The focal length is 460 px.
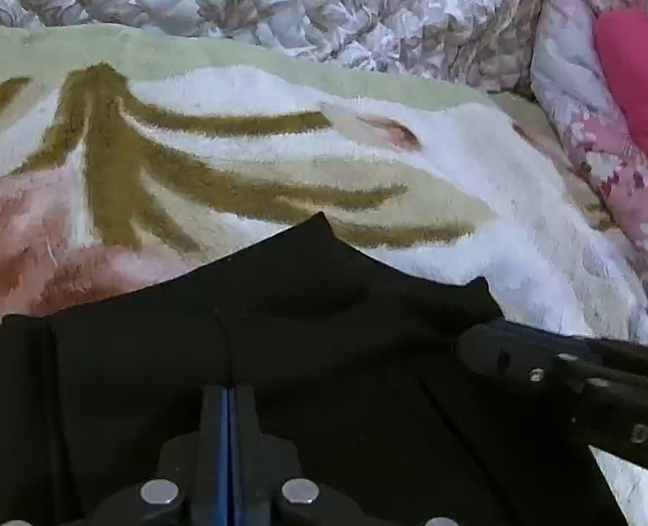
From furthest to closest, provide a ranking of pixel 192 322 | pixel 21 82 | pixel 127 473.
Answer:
pixel 21 82 > pixel 192 322 > pixel 127 473

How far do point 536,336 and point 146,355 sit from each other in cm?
14.7

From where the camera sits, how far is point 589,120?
0.456 meters

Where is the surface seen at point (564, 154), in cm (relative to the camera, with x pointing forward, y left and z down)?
(47.3, -28.6, -12.4)

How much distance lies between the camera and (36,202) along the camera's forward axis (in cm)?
16.0

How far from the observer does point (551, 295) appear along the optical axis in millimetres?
265

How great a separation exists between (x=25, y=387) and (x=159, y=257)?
0.275 ft

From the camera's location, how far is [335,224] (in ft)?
0.748

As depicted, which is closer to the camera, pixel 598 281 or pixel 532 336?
pixel 532 336

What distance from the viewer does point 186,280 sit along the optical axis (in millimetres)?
148

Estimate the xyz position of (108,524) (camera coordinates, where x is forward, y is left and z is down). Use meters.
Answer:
(0.060, 0.033, 0.043)

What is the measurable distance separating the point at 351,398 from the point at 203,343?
51 mm

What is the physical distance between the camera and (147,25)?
304 millimetres

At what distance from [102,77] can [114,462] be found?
0.218 metres

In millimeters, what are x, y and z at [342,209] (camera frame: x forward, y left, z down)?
(235, -10, -27)

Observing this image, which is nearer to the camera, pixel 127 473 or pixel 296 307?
pixel 127 473

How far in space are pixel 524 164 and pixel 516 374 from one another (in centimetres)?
24.7

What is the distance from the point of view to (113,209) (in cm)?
18.3

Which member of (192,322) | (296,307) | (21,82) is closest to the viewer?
(192,322)

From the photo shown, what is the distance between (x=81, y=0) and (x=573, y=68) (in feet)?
1.699

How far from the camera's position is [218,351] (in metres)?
0.129

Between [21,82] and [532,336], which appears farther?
[21,82]

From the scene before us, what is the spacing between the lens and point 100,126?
0.209m
